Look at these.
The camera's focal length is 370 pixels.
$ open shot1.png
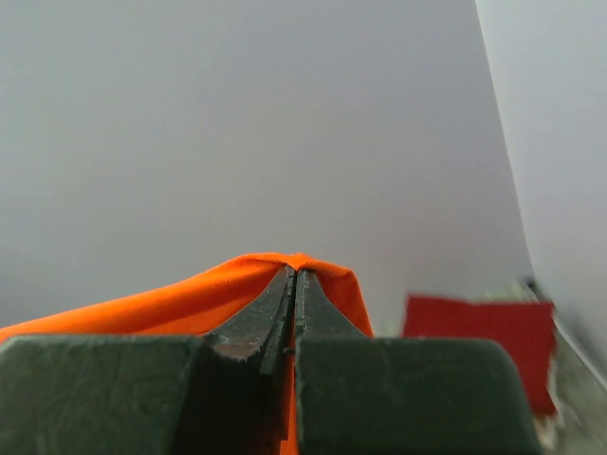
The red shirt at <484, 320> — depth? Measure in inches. 25.5
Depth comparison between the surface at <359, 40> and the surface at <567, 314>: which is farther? surface at <567, 314>
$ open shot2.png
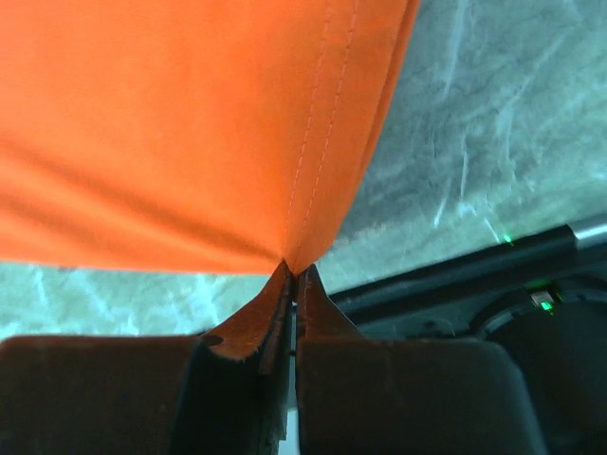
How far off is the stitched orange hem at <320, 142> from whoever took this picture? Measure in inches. 4.5
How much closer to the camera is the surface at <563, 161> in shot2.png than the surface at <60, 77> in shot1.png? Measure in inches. 19.3
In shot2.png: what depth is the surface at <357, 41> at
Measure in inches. 3.7
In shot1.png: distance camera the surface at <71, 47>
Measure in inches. 23.6
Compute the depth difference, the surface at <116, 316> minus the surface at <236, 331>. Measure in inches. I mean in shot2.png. 4.1
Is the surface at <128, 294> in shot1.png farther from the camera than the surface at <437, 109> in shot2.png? Yes.
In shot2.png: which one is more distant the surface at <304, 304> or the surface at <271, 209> surface at <271, 209>
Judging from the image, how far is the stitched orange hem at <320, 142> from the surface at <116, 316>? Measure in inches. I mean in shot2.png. 5.5
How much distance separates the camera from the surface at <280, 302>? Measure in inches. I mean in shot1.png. 4.0
